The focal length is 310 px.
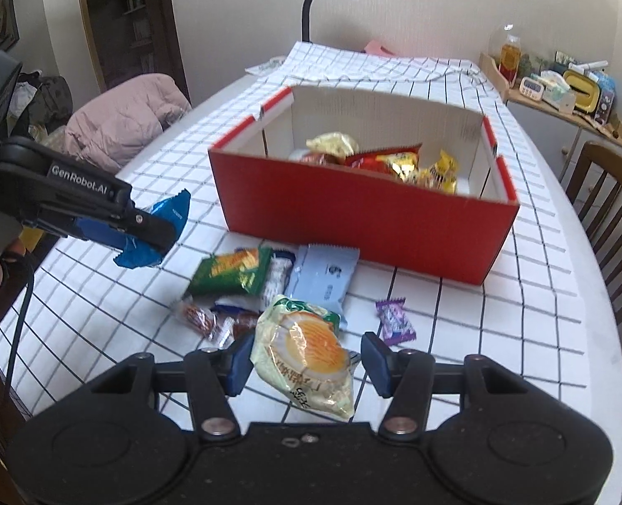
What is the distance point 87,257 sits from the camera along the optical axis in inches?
13.12

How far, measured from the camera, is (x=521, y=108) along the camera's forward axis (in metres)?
0.68

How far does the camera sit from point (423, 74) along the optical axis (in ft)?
2.55

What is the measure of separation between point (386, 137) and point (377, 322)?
0.28 metres

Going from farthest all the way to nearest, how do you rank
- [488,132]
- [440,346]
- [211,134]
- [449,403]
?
[211,134]
[488,132]
[440,346]
[449,403]

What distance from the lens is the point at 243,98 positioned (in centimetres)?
68.0

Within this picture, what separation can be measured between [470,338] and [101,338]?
1.174ft

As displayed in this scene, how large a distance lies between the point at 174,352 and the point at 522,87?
42.62 inches

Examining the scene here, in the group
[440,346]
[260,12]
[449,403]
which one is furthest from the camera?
[260,12]

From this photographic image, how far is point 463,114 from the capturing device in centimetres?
34.7

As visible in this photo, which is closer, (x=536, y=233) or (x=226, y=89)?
(x=536, y=233)

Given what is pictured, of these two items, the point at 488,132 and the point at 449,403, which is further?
the point at 488,132

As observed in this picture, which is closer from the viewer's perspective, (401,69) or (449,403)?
(449,403)

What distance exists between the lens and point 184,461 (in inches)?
1.69

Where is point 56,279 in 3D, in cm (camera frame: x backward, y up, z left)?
(-31.0, -3.2, 34.1)

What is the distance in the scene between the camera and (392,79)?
769 mm

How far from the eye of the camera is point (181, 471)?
0.133 ft

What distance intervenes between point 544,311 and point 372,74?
31.49 inches

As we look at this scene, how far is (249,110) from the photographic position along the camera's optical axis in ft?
2.02

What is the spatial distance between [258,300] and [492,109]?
0.77m

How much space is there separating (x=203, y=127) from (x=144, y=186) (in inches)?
8.25

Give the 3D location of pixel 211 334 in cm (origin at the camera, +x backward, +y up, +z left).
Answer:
(-25.5, -7.1, 8.7)

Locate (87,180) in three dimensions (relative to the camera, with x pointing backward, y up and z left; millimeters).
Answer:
(-121, 37, 110)
